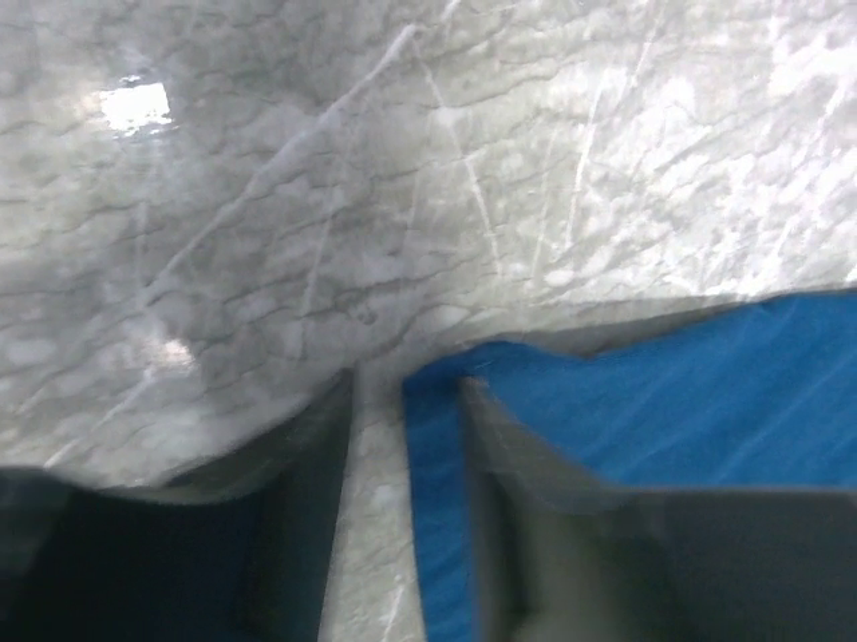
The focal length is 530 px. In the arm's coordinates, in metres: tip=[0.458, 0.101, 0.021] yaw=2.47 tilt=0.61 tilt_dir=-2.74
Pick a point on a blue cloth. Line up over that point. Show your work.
Blue cloth: pixel (739, 400)
Spot straight below the gripper: (397, 373)
Offset right in the image: about 0.144 m
Offset up in the image: about -0.033 m
Image right, in the arm's axes = (cos(yaw), sin(yaw)) = (cos(2.47), sin(2.47)) = (-0.783, 0.622)
Image up, in the arm's axes = (-sin(yaw), cos(yaw)) = (-0.622, -0.783)
Move = offset right * image right + offset up * image up = 0.144 * (-0.783, 0.622) + (-0.033) * (-0.622, -0.783) = (-0.092, 0.115) m
Goal = tip + move = (0.458, 0.101) + (-0.092, 0.115) = (0.366, 0.216) m
Distance to move = sqrt((-0.092)^2 + 0.115^2) = 0.147 m
Lined up to begin with (within 0.02 m)? 0.147 >= 0.02, so no
